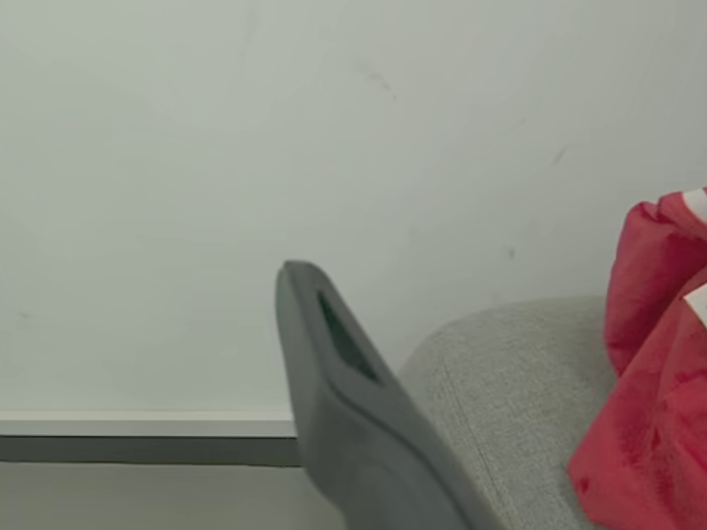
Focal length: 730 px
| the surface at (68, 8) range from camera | 57.4 cm |
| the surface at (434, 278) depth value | 74.2 cm |
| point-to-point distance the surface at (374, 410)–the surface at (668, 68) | 66.5 cm |
